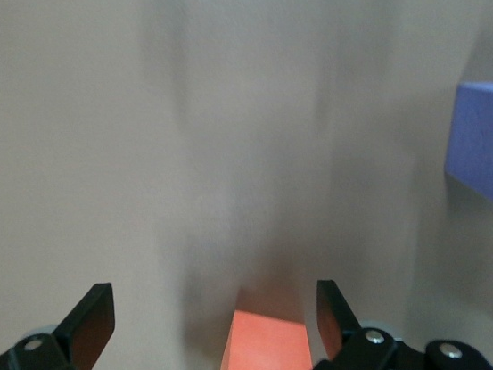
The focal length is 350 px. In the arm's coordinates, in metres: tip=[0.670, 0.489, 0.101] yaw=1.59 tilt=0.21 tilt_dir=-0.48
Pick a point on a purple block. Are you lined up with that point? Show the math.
Purple block: pixel (486, 143)
Where the gripper would land: (236, 201)
Error right in the picture: about 0.147 m
Error up in the picture: about 0.056 m
Picture right, in the arm's axes = (cos(yaw), sin(yaw)) = (cos(1.59), sin(1.59)) = (-0.019, 1.000)
Picture up, in the arm's axes = (-sin(yaw), cos(yaw)) = (-1.000, -0.019)
Move = error right * picture right + error up * picture up = 0.147 * (-0.019, 1.000) + 0.056 * (-1.000, -0.019) = (-0.059, 0.146) m
Target = tip + move = (0.670, 0.489) + (-0.059, 0.146) = (0.611, 0.635) m
Distance to move = sqrt((-0.059)^2 + 0.146^2) = 0.157 m
Lined up (within 0.02 m)? 0.157 >= 0.02, so no
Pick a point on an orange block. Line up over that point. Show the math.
Orange block: pixel (267, 346)
Where the gripper would land: (236, 201)
Error right in the picture: about 0.025 m
Error up in the picture: about -0.100 m
Picture right, in the arm's axes = (cos(yaw), sin(yaw)) = (cos(1.59), sin(1.59)) = (-0.019, 1.000)
Picture up, in the arm's axes = (-sin(yaw), cos(yaw)) = (-1.000, -0.019)
Move = error right * picture right + error up * picture up = 0.025 * (-0.019, 1.000) + (-0.100) * (-1.000, -0.019) = (0.100, 0.027) m
Target = tip + move = (0.670, 0.489) + (0.100, 0.027) = (0.770, 0.516) m
Distance to move = sqrt(0.100^2 + 0.027^2) = 0.104 m
Lined up before moving (within 0.02 m)? 0.104 >= 0.02, so no
